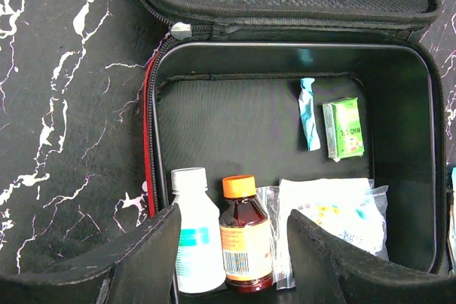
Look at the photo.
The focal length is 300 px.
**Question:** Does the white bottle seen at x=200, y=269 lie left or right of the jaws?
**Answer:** left

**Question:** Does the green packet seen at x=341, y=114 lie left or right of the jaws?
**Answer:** right

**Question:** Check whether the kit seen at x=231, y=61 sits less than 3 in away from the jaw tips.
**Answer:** no

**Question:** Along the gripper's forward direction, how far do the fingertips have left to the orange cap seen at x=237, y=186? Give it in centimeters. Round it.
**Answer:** 7 cm

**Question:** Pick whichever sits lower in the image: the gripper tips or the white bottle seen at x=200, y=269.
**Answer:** the white bottle seen at x=200, y=269

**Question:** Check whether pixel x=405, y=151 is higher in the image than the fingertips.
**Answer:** yes

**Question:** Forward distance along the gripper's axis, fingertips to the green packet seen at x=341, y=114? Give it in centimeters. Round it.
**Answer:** 15 cm

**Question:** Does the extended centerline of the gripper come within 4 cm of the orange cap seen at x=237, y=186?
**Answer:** no

